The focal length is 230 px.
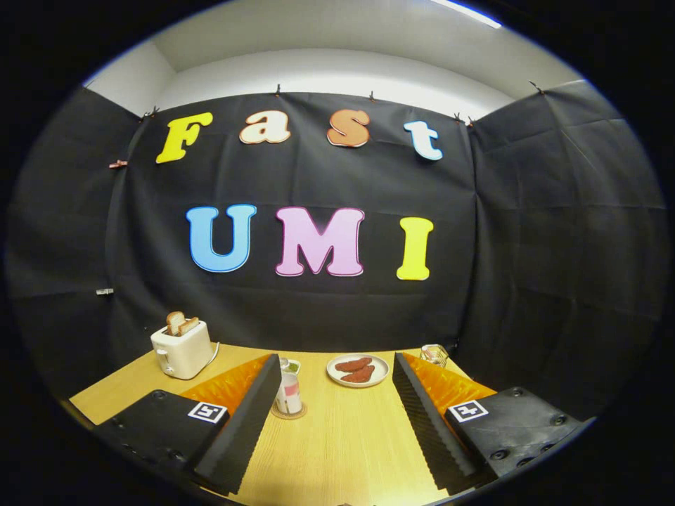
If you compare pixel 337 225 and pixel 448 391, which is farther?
pixel 337 225

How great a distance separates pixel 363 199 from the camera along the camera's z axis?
915 mm

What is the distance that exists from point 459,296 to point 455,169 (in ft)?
2.35

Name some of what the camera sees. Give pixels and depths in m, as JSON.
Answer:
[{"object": "round coaster", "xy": [289, 412], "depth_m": 0.395}]

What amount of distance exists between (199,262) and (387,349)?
0.92 m

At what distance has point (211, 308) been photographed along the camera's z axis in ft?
2.77

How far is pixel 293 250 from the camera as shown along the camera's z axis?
0.88 metres

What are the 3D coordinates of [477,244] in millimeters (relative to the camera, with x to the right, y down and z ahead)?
(677, -52, 969)

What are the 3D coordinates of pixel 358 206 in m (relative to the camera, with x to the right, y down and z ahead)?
(0.083, -0.218, 0.913)

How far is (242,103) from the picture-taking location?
0.86 meters

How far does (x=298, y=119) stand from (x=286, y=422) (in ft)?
4.16

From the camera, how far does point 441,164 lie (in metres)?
0.96

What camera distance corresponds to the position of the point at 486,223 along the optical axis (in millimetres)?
941

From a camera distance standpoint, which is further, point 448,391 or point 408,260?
point 408,260

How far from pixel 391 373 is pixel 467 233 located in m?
0.79

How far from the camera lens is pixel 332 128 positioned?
2.983 feet

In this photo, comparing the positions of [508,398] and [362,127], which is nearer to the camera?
[508,398]

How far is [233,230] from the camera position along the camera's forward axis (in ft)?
2.82
